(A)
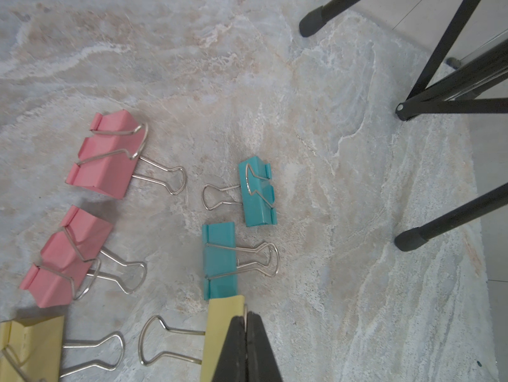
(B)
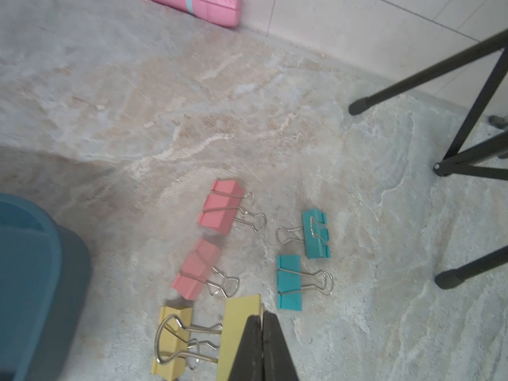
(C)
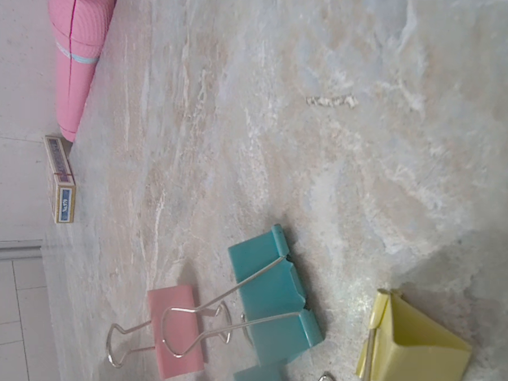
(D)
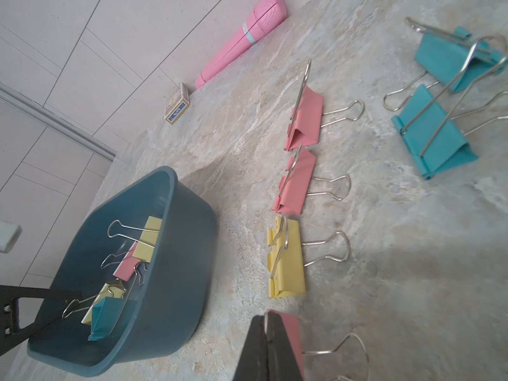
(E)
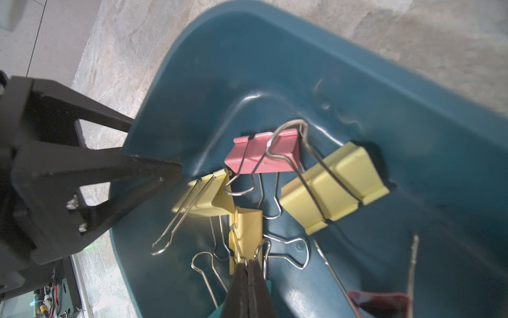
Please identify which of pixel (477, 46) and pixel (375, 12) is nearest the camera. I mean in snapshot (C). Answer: pixel (477, 46)
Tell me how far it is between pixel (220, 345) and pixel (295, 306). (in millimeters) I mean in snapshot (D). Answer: about 72 millimeters
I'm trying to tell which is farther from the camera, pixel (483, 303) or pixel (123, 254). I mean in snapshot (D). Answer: pixel (123, 254)
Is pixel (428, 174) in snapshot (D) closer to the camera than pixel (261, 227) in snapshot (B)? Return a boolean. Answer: true
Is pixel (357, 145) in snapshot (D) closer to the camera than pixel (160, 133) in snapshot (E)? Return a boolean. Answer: false
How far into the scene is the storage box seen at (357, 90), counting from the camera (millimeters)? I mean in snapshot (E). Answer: about 65 millimeters
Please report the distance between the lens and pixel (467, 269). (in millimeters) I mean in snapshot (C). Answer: about 94 millimeters
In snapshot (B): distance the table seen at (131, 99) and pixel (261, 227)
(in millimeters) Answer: about 209 millimeters
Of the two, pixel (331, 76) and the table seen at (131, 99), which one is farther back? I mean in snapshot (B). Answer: pixel (331, 76)
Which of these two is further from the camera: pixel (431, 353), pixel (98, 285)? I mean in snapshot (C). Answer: pixel (98, 285)
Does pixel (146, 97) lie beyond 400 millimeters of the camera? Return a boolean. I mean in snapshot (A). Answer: false
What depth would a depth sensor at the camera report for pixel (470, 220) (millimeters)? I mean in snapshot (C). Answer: about 94 millimeters
